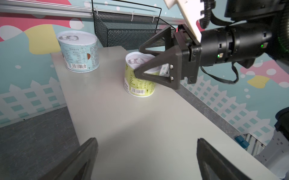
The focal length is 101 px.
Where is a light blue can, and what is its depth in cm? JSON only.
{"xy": [79, 53], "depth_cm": 20.6}
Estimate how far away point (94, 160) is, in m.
0.092
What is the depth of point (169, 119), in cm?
18.9
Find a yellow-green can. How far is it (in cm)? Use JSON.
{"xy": [139, 87], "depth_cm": 19.9}
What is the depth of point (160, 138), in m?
0.160
